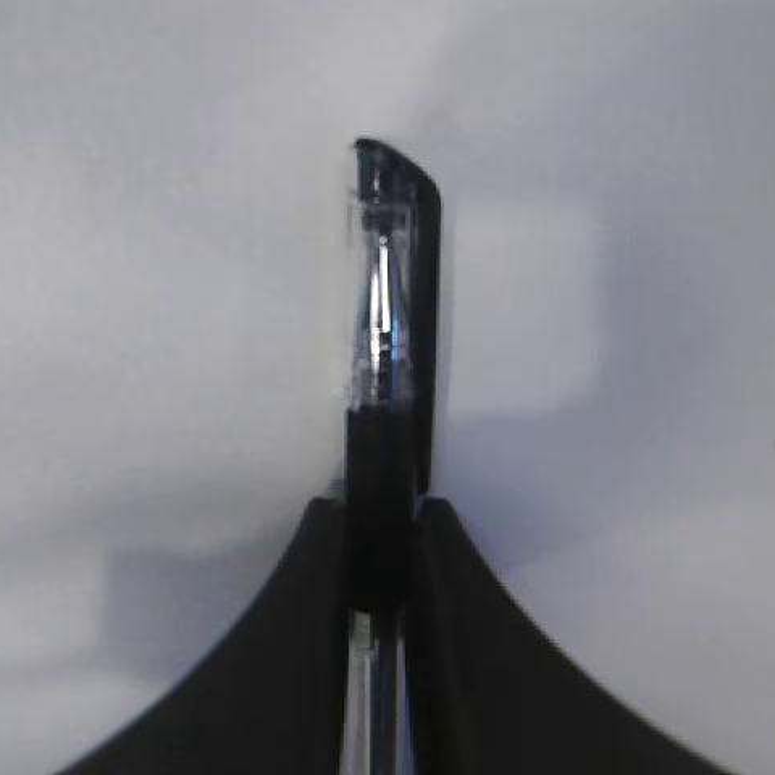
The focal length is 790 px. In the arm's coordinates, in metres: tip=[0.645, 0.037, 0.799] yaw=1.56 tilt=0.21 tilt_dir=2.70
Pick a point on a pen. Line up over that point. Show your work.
Pen: at (388, 406)
Where the gripper would land: (374, 523)
Error right in the image ≈ 0.002 m
Error up in the image ≈ 0.021 m
Image right, in the arm's axes = (cos(yaw), sin(yaw)) = (cos(1.56), sin(1.56)) = (0.011, 1.000)
Image up, in the arm's axes = (-sin(yaw), cos(yaw)) = (-1.000, 0.011)
Move = error right × image right + error up × image up = 0.002 × (0.011, 1.000) + 0.021 × (-1.000, 0.011) = (-0.021, 0.002) m
Target = tip + move = (0.645, 0.037) + (-0.021, 0.002) = (0.624, 0.039) m
Distance to move = √((-0.021)² + 0.002²) = 0.021 m
Lined up before moving (within 0.02 m)? 0.021 ≥ 0.02, so no
